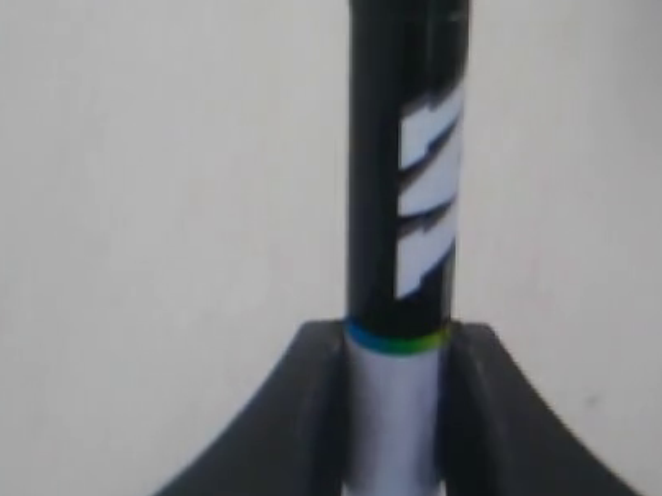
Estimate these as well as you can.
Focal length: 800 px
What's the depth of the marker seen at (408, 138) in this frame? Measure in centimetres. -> approx. 8.6 cm
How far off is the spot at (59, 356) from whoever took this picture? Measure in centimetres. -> approx. 25.8 cm
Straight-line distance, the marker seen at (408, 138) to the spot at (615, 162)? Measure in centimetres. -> approx. 13.1 cm
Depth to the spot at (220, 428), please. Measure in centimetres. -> approx. 25.1 cm
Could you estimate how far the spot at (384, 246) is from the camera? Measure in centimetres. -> approx. 9.3 cm
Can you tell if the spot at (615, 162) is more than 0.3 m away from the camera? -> nope
